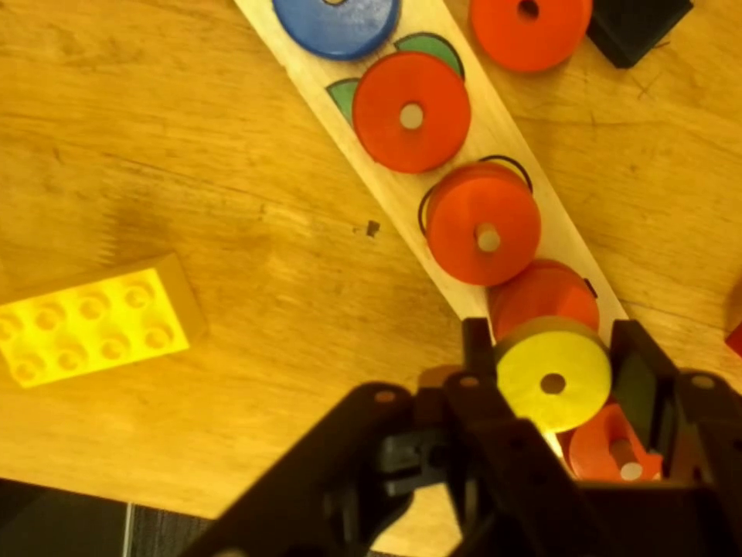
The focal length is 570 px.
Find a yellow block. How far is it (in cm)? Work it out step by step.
Position in the image: (113, 318)
Endpoints: (82, 277), (104, 368)
Span in pixels = √((104 - 82)² + (368 - 277)²) = 94 px
True span ≈ 3.4 cm
Distance from the camera = focal length × true span / span in pixels = 570 × 3.4 / 94 = 20.6 cm
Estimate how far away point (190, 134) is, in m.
0.196
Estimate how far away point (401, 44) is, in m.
0.177
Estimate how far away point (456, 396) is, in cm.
12.1
